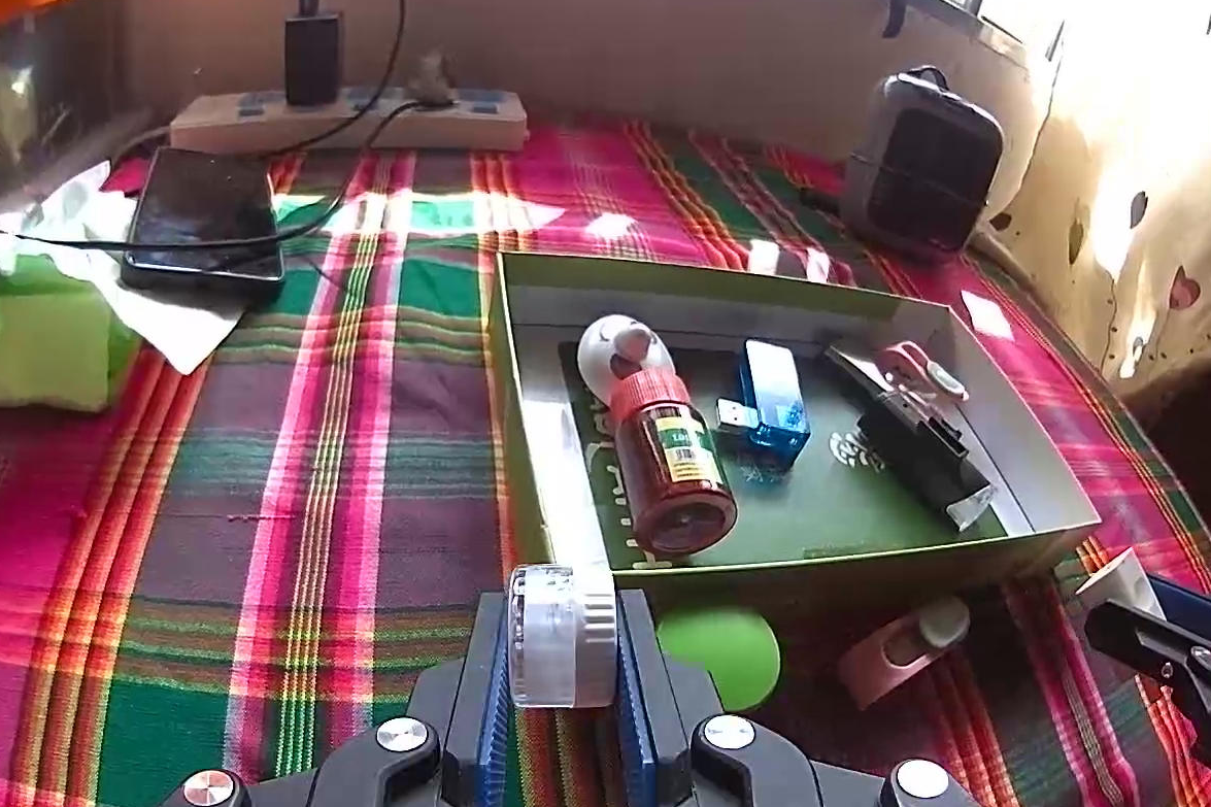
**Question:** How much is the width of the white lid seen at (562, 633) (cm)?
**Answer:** 1.9 cm

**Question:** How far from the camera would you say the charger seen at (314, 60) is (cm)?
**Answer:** 35.6 cm

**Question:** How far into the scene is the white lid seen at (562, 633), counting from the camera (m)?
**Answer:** 0.106 m

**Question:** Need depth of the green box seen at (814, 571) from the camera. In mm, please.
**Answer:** 159 mm

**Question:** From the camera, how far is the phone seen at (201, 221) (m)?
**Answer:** 0.257 m

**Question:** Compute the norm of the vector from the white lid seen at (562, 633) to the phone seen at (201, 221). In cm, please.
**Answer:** 26.8 cm

